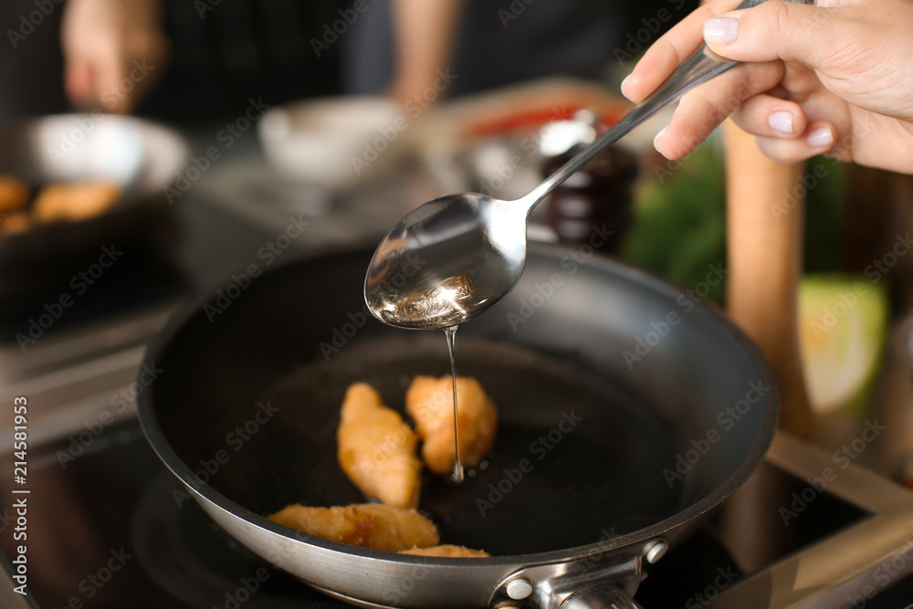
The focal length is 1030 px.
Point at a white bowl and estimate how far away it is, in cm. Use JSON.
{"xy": [334, 139], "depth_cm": 87.7}
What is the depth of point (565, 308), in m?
0.67
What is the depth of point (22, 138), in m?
0.86
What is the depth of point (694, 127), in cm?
55.8
